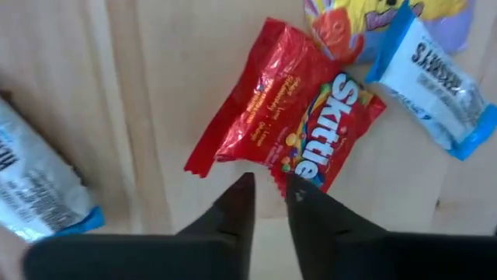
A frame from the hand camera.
If the red packet at (287, 125) were shoved straight toward the yellow packet at (373, 19), which way would it slide in the camera's view, right or left? right
Which of the blue-and-white bar or the red packet at (287, 125) leaves more empty space between itself and the bottom of the image? the blue-and-white bar
If the blue-and-white bar were pushed toward the left edge of the photo, would it get horizontally farther from the red packet at (287, 125)? no
